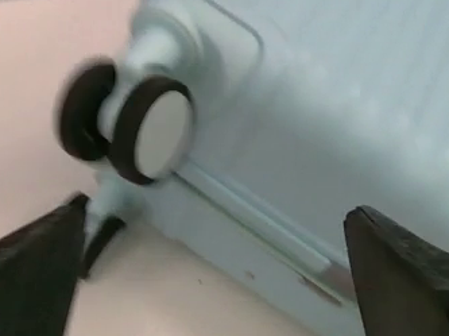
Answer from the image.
Pushing a blind up over this picture from the bottom, which disappears first: the luggage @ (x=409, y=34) or the black-rimmed wheel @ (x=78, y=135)?
=> the black-rimmed wheel
Suppose the luggage stays put and the black-rimmed wheel gets nudged toward it. Seen from the camera, does the black-rimmed wheel slide left or right?
=> right
Which way would you flick the luggage, right or left from the camera's view, to shrink its gap to the black-rimmed wheel?
=> left
